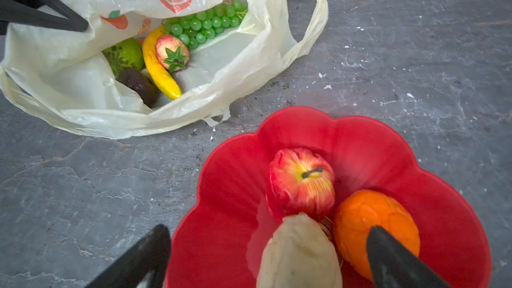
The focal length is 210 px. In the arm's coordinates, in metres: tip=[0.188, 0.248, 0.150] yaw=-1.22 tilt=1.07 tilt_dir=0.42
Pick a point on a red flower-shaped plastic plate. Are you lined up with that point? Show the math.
Red flower-shaped plastic plate: at (421, 186)
Spot straight below the gripper: (280, 248)
Offset right in the picture ≈ 0.132 m
Offset up in the picture ≈ 0.046 m
Picture right, in the arm's axes = (cos(yaw), sin(yaw)) = (cos(-1.22), sin(-1.22)) = (0.344, -0.939)
Picture up, in the arm's axes = (-sin(yaw), cos(yaw)) = (0.939, 0.344)
Move = offset right × picture right + offset up × picture up = 0.132 × (0.344, -0.939) + 0.046 × (0.939, 0.344) = (0.089, -0.108) m
Goal = tip + move = (0.188, 0.248) + (0.089, -0.108) = (0.277, 0.140) m
Distance to move = √(0.089² + (-0.108)²) = 0.140 m
Lined up (within 0.02 m)? 0.140 ≥ 0.02, so no
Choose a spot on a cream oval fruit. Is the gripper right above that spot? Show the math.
Cream oval fruit: at (299, 258)
Spot straight below the gripper: (280, 248)
Offset right in the picture ≈ 0.015 m
Offset up in the picture ≈ -0.006 m
Picture right, in the arm's axes = (cos(yaw), sin(yaw)) = (cos(-1.22), sin(-1.22)) = (0.344, -0.939)
Picture up, in the arm's axes = (-sin(yaw), cos(yaw)) = (0.939, 0.344)
Move = offset right × picture right + offset up × picture up = 0.015 × (0.344, -0.939) + (-0.006) × (0.939, 0.344) = (0.000, -0.016) m
Goal = tip + move = (0.188, 0.248) + (0.000, -0.016) = (0.188, 0.232) m
Distance to move = √(0.000² + (-0.016)²) = 0.016 m
Lined up (within 0.02 m)? 0.016 < 0.02, so yes
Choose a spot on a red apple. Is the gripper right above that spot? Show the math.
Red apple: at (302, 182)
Spot straight below the gripper: (280, 248)
Offset right in the picture ≈ 0.021 m
Offset up in the picture ≈ 0.046 m
Picture right, in the arm's axes = (cos(yaw), sin(yaw)) = (cos(-1.22), sin(-1.22)) = (0.344, -0.939)
Picture up, in the arm's axes = (-sin(yaw), cos(yaw)) = (0.939, 0.344)
Move = offset right × picture right + offset up × picture up = 0.021 × (0.344, -0.939) + 0.046 × (0.939, 0.344) = (0.050, -0.004) m
Goal = tip + move = (0.188, 0.248) + (0.050, -0.004) = (0.238, 0.244) m
Distance to move = √(0.050² + (-0.004)²) = 0.050 m
Lined up (within 0.02 m)? 0.050 ≥ 0.02, so no
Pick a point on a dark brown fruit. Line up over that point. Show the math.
Dark brown fruit: at (138, 83)
Spot straight below the gripper: (280, 248)
Offset right in the picture ≈ -0.201 m
Offset up in the picture ≈ 0.199 m
Picture right, in the arm's axes = (cos(yaw), sin(yaw)) = (cos(-1.22), sin(-1.22)) = (0.344, -0.939)
Picture up, in the arm's axes = (-sin(yaw), cos(yaw)) = (0.939, 0.344)
Move = offset right × picture right + offset up × picture up = -0.201 × (0.344, -0.939) + 0.199 × (0.939, 0.344) = (0.118, 0.257) m
Goal = tip + move = (0.188, 0.248) + (0.118, 0.257) = (0.306, 0.505) m
Distance to move = √(0.118² + 0.257²) = 0.283 m
Lined up already (within 0.02 m)? 0.283 ≥ 0.02, so no
